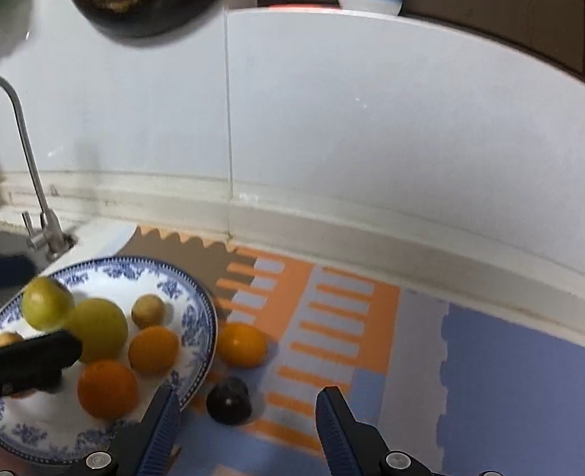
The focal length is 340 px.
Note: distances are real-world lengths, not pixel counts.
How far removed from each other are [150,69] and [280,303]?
28.5 centimetres

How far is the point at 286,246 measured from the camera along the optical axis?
1.209ft

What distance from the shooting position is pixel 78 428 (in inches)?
6.31

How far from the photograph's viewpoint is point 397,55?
256mm

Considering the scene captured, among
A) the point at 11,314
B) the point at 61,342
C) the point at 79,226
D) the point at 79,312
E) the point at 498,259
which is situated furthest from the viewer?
the point at 79,226

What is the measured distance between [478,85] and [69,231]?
1.627 ft

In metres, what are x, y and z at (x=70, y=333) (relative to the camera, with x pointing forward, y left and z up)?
(0.110, 0.087, -0.035)

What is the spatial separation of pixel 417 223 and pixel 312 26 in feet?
0.681

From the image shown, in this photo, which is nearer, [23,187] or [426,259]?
[426,259]

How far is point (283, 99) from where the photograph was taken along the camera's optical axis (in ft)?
1.005

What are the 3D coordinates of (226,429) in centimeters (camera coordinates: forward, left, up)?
(18.5, 3.9, -11.8)

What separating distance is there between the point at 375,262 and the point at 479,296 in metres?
0.119

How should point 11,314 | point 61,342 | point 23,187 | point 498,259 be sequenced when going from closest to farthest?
point 61,342
point 11,314
point 498,259
point 23,187

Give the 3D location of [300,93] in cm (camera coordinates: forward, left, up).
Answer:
(29.9, -1.1, 13.5)

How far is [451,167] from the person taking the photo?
288 mm

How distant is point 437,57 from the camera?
24.5cm

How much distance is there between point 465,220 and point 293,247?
0.183 m

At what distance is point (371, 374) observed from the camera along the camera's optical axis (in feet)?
0.762

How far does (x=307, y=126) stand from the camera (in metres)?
0.314

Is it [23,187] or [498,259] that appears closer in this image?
[498,259]

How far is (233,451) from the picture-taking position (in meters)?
0.172

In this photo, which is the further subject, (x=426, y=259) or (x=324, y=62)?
(x=426, y=259)
